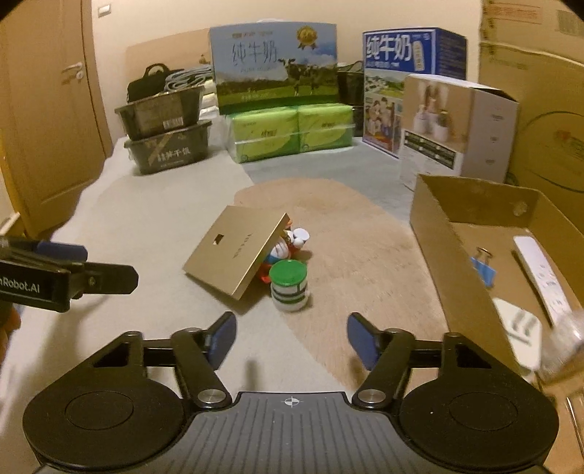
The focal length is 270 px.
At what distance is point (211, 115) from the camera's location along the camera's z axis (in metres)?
0.576

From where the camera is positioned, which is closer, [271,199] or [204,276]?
[204,276]

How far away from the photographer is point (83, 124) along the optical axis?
1169 mm

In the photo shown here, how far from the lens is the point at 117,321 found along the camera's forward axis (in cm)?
21.7

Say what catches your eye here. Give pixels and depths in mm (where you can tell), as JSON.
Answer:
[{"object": "cardboard box", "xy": [456, 263], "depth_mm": 185}, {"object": "binder clip", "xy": [483, 268]}, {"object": "small jar", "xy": [289, 286], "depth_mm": 210}, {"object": "remote", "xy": [540, 277]}, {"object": "milk carton", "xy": [276, 68], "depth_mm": 472}, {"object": "rug", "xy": [365, 255], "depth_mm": 276}]

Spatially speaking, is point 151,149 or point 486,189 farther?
point 151,149

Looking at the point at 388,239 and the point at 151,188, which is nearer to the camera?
the point at 388,239

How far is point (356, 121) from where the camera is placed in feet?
2.005

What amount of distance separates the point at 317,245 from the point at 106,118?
1.708 metres

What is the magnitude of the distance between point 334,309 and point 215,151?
520mm

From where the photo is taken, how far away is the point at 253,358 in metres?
0.190

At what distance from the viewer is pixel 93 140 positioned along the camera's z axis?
125.7 centimetres

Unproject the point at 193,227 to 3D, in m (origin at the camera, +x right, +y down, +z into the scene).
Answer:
(-0.128, -0.032, 0.338)

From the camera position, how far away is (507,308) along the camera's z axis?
0.162 meters

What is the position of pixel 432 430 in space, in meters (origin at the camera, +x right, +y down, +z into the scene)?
(0.029, 0.037, 0.042)

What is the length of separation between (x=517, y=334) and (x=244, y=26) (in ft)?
2.057

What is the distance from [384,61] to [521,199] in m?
0.375

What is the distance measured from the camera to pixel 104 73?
106.2 cm
